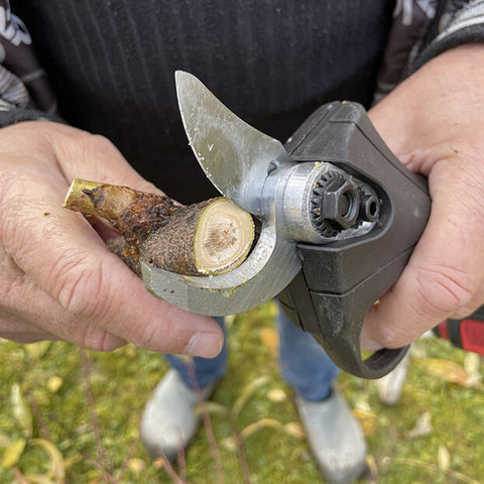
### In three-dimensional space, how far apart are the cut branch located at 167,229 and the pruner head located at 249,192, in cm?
4.2 cm

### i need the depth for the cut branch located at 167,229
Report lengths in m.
0.325 m

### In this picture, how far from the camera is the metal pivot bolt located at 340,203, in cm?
31.0 cm

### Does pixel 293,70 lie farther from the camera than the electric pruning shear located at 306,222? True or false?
True

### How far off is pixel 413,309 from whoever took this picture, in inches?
13.9 in

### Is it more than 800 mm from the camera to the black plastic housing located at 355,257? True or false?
False

